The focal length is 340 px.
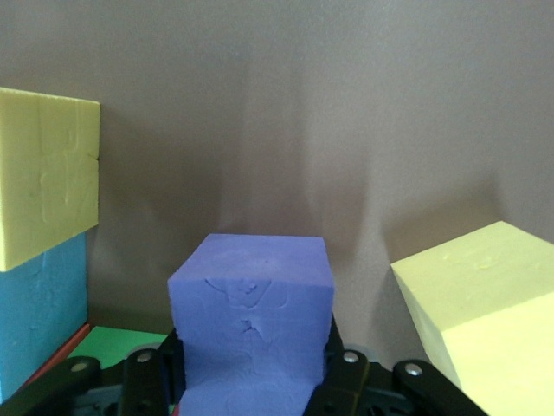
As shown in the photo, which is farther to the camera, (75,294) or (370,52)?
(75,294)

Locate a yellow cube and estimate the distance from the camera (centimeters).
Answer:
(44, 186), 13.0 centimeters

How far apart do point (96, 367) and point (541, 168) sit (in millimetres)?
207

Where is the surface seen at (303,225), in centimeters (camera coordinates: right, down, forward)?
(1.2, 0.7, 17.1)

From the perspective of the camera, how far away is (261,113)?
0.158 metres

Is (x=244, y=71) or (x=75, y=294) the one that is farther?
(x=75, y=294)

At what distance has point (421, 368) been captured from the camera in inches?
4.16

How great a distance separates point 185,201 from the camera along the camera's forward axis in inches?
6.67

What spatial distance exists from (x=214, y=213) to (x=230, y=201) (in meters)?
0.011

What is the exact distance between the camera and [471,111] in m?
0.156

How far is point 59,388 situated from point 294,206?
115 millimetres

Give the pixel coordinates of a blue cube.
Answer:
[39,313]

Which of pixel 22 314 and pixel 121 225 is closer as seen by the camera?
pixel 22 314

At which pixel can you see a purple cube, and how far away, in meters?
[253,320], 0.122 meters

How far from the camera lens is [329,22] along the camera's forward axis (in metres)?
0.148

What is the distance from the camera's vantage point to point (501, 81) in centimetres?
15.3

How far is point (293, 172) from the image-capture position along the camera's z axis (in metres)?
0.165

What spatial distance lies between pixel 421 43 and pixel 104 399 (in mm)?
184

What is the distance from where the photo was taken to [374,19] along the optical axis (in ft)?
0.484

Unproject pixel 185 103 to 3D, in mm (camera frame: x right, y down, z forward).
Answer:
(-44, -51, 158)
